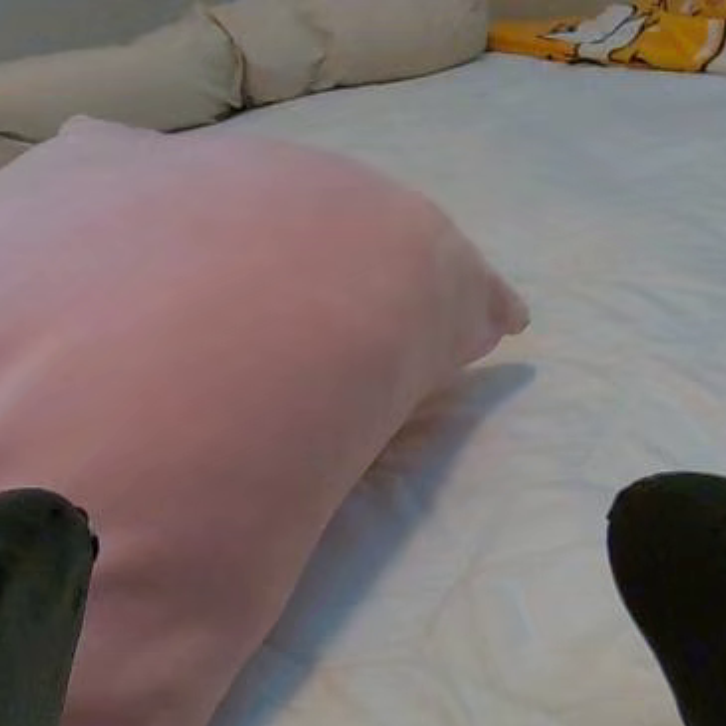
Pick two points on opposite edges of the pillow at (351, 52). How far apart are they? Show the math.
Real size: about 32.9 cm
Opposite edges: (241, 52), (482, 52)
Size in the image = 482 - 241 = 241 px
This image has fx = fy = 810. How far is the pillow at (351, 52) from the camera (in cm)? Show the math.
Depth = focal length * real size / size in the image = 810 * 32.9 / 241 = 110.6 cm
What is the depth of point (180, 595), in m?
0.217
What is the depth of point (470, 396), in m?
0.408
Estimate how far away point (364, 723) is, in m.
0.260
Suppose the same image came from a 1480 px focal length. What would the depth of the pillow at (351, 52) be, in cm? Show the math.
Depth = focal length * real size / size in the image = 1480 * 32.9 / 241 = 202.0 cm
